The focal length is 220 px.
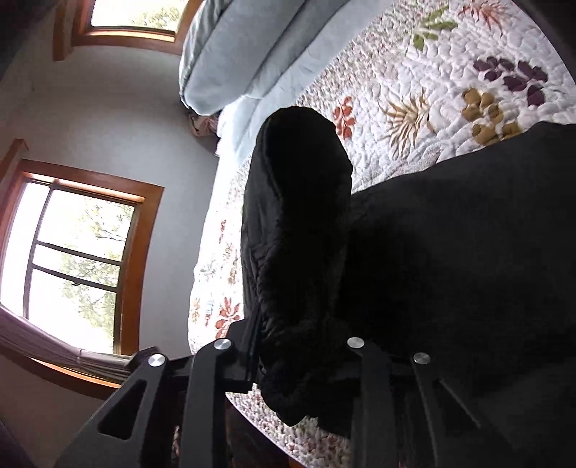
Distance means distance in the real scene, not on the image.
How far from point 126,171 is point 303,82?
5.427ft

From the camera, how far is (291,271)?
0.331 ft

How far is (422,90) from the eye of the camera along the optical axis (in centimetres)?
17.3

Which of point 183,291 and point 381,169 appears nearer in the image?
point 381,169

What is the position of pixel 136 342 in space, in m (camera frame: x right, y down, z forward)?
(-1.092, 0.702, 1.204)

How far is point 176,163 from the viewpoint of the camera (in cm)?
168.8

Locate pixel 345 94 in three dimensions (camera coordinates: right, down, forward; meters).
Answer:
(0.105, -0.272, 0.324)

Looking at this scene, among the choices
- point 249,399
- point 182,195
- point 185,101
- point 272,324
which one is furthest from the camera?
point 182,195

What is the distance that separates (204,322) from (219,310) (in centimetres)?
15.8

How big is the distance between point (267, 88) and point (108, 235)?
154.4 centimetres

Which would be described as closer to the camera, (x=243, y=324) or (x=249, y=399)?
(x=243, y=324)

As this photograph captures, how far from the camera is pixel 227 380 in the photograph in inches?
2.51

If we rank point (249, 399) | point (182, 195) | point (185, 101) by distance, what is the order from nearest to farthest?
point (249, 399) → point (185, 101) → point (182, 195)

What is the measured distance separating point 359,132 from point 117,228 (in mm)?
1806

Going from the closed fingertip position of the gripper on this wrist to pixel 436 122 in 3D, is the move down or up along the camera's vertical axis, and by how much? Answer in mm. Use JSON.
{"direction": "up", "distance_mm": 160}

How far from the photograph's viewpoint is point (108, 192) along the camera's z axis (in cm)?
131.6

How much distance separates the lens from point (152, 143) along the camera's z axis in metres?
1.581

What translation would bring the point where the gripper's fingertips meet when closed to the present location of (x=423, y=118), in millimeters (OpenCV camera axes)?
(145, -172, 46)

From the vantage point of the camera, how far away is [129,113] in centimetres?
145.0

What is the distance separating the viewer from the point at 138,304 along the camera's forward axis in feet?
4.228

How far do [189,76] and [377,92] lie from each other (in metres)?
0.831

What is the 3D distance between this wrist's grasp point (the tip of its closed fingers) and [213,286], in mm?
649

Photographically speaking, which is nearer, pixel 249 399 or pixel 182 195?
pixel 249 399

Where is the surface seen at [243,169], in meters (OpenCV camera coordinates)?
(-0.160, -0.277, 0.765)

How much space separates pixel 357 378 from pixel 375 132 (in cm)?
28.9

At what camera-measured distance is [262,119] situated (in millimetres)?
730

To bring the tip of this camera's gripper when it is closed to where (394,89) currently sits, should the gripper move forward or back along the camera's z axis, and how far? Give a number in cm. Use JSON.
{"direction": "forward", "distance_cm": 8.9}
